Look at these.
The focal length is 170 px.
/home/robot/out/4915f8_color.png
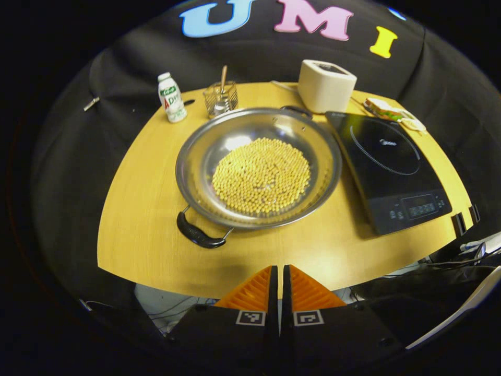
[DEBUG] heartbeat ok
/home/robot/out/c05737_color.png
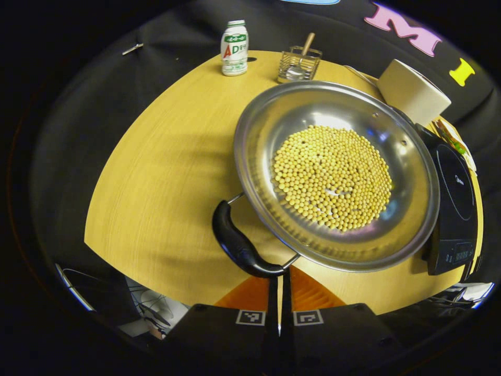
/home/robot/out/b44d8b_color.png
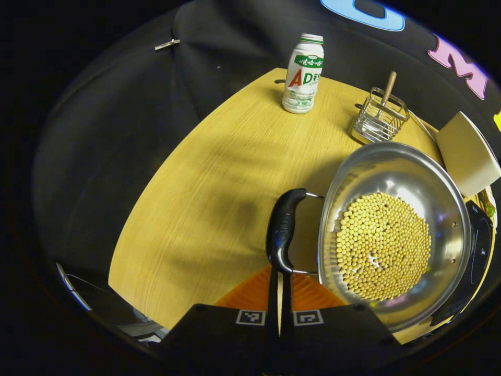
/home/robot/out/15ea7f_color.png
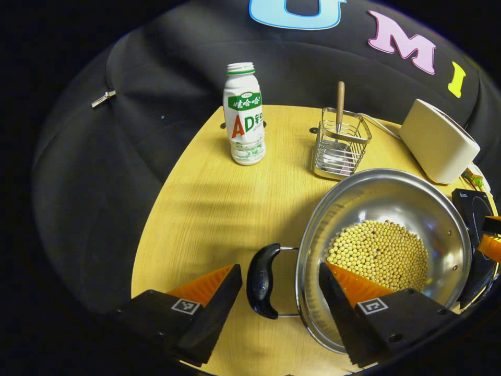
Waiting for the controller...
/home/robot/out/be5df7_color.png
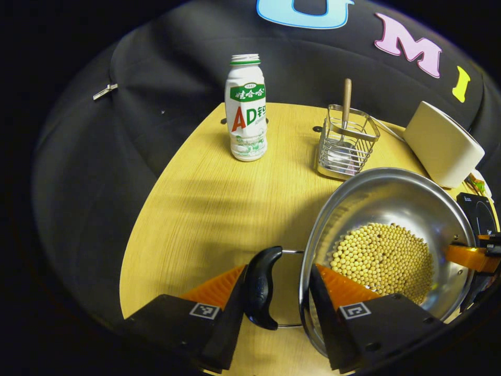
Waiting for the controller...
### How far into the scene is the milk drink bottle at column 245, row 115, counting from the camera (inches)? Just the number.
8

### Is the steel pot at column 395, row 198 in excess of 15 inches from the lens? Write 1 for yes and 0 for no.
0

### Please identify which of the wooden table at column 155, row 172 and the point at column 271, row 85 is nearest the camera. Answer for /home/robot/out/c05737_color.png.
wooden table at column 155, row 172

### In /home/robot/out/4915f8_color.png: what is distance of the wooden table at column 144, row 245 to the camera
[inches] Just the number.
10

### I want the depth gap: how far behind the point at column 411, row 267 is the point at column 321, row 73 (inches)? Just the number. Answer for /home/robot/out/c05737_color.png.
8

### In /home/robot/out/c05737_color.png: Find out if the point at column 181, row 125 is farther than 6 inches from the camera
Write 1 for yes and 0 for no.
1

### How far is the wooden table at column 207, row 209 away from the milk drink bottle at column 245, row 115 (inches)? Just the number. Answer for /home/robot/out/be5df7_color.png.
6

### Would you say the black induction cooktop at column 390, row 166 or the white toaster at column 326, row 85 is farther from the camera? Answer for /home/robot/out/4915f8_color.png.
white toaster

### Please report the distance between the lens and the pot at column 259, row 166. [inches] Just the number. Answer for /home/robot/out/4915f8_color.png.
12

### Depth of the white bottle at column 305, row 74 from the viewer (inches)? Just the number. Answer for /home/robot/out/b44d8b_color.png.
8

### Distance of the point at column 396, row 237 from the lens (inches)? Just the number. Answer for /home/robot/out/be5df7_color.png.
6

